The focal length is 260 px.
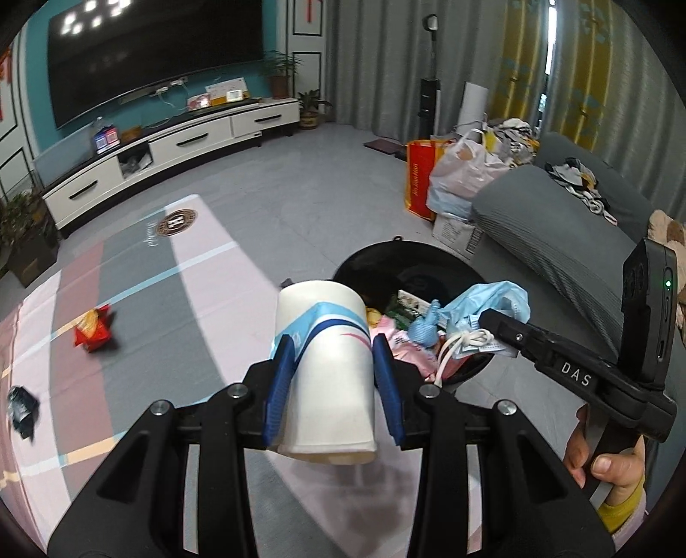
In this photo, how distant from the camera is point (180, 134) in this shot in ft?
4.474

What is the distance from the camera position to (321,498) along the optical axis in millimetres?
163

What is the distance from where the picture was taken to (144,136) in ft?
3.914

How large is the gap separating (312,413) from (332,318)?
0.136ft

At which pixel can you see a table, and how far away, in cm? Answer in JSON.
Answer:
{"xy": [142, 275], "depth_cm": 32.8}

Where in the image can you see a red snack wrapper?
(92, 329)

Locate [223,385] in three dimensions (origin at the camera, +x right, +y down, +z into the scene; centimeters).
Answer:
(-10.8, 10.9, 23.2)

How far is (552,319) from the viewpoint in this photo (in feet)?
1.837

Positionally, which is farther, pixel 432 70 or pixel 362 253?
pixel 432 70

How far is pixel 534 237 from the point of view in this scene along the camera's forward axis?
50.4cm

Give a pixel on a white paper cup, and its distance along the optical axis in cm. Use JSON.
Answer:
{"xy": [326, 369], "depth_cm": 9.4}

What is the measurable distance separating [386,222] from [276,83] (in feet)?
5.403

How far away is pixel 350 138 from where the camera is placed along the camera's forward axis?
6.619ft

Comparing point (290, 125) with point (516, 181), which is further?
point (290, 125)

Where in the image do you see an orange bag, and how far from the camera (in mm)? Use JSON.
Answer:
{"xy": [418, 180], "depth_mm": 1095}

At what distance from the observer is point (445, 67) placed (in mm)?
1292

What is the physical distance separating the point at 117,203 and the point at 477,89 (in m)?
2.436

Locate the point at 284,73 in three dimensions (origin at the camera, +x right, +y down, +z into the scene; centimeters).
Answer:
(-40.2, -171.5, 173.2)

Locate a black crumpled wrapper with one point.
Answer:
[22, 412]

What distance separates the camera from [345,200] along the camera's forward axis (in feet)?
4.207

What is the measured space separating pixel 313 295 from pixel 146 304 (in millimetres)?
293

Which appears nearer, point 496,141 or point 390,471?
point 390,471
